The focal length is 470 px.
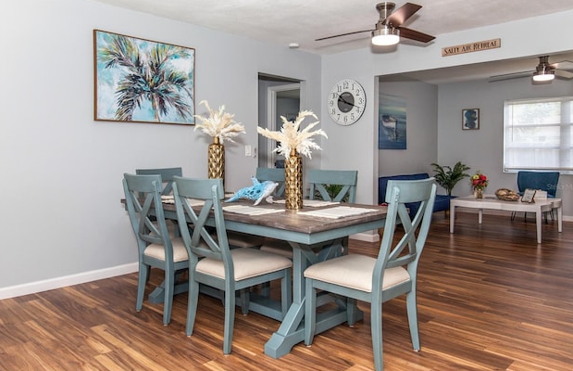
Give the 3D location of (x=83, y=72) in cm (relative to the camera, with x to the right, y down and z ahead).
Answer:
(-167, -92, 385)

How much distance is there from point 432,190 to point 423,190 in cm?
13

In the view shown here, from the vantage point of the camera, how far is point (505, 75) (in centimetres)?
632

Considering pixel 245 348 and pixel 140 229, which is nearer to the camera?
pixel 245 348

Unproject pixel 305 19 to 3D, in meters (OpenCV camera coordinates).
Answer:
(0.18, -1.56, 4.45)

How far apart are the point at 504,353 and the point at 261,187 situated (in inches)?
68.4

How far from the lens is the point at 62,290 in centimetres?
371

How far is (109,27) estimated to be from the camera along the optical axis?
398cm

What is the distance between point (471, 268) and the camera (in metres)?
4.39

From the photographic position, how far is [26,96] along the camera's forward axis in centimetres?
355

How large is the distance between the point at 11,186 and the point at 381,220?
2.73 metres

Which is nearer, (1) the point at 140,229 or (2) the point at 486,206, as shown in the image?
(1) the point at 140,229

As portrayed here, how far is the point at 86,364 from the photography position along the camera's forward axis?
2.39m

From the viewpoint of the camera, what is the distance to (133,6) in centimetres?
404

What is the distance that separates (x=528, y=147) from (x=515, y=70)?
4.78ft

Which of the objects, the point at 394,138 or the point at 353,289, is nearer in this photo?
the point at 353,289

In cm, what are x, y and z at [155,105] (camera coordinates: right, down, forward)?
(-121, -73, 430)

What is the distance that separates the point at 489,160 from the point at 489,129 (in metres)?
0.56

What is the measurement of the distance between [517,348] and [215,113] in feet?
8.74

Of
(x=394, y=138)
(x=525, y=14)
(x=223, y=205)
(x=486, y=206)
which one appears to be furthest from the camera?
(x=394, y=138)

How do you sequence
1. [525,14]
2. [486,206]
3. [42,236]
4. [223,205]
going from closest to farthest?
[223,205] → [42,236] → [525,14] → [486,206]

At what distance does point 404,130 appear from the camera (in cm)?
797

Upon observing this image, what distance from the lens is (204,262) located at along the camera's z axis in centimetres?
268
